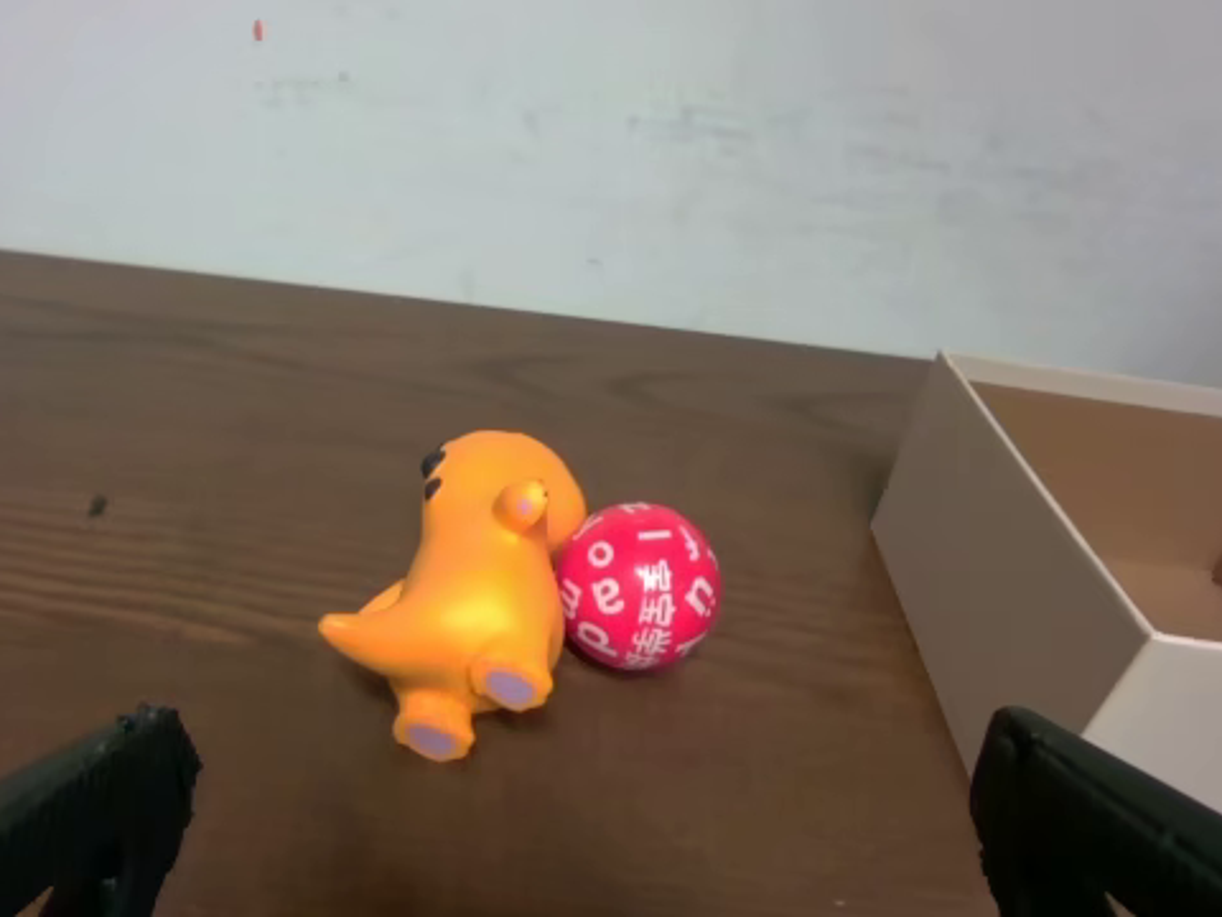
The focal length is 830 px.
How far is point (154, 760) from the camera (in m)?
0.089
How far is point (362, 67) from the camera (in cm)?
52.4
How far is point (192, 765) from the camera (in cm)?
10.0
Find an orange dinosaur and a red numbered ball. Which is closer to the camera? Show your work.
Orange dinosaur: pixel (456, 632), depth ~ 25.3 cm
Red numbered ball: pixel (640, 571), depth ~ 29.2 cm
Compare the depths: 25.3 < 29.2
Answer: orange dinosaur
